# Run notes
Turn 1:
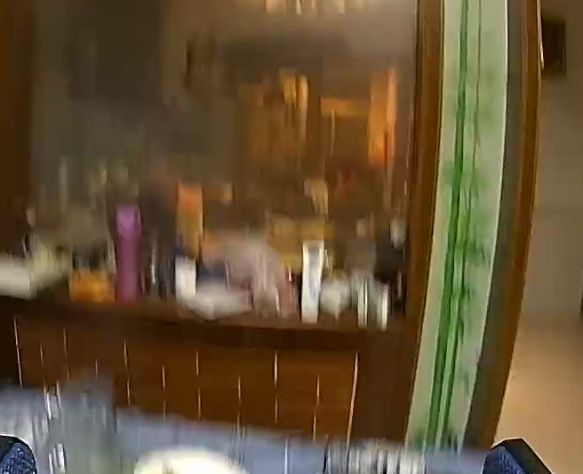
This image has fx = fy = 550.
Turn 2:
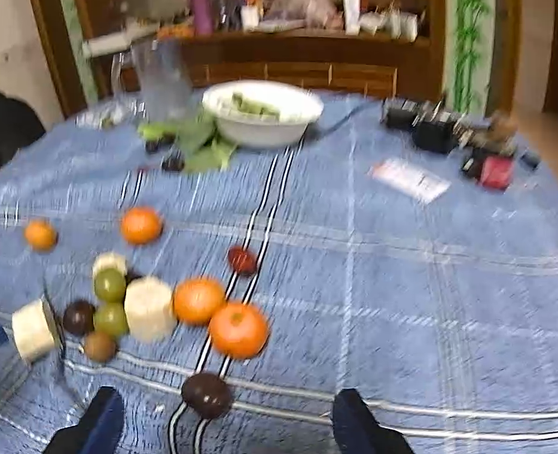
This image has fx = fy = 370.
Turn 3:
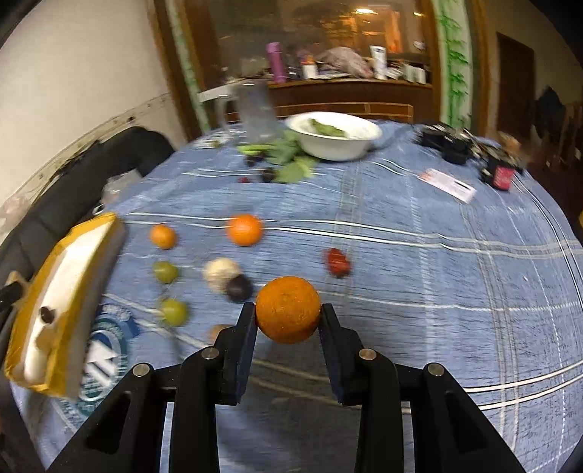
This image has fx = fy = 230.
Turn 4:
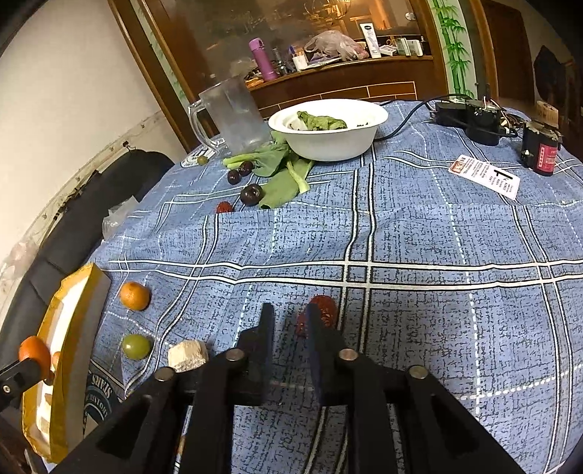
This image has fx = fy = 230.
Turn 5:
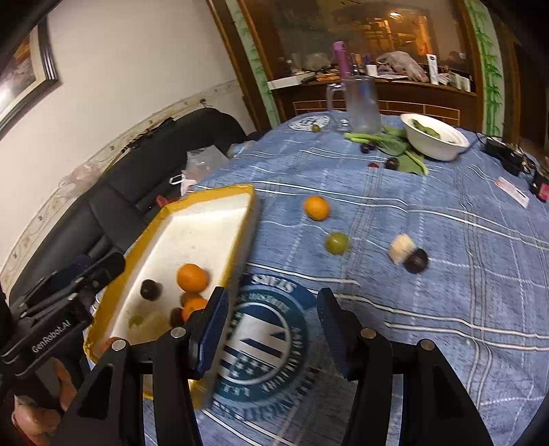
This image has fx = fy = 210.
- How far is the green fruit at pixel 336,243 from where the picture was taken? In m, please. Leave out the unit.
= 0.21
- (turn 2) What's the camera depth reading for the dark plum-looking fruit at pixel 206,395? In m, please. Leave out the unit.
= 0.18
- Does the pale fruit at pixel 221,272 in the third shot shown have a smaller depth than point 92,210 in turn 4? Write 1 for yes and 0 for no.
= 1
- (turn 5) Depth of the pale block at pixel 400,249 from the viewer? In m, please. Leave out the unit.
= 0.18
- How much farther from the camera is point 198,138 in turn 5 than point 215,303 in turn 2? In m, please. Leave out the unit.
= 0.86
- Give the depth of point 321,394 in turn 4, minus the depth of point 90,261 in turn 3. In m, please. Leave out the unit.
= -0.14
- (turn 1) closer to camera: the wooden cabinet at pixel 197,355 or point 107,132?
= wooden cabinet at pixel 197,355
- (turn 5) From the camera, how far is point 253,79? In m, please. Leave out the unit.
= 1.23
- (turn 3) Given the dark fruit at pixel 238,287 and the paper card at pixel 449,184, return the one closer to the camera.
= dark fruit
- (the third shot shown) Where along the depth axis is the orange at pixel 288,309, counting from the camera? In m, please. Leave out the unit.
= 0.10
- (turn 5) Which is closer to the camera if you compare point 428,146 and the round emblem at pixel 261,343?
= round emblem at pixel 261,343
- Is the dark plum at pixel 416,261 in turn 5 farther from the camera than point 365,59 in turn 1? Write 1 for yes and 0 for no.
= 0
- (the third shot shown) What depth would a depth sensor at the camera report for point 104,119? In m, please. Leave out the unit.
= 0.94
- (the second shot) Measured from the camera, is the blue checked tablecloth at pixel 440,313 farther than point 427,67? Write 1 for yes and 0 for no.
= 0
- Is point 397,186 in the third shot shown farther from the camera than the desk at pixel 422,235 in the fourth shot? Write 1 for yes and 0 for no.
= 1
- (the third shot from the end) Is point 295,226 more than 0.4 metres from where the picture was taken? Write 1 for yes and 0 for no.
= 0
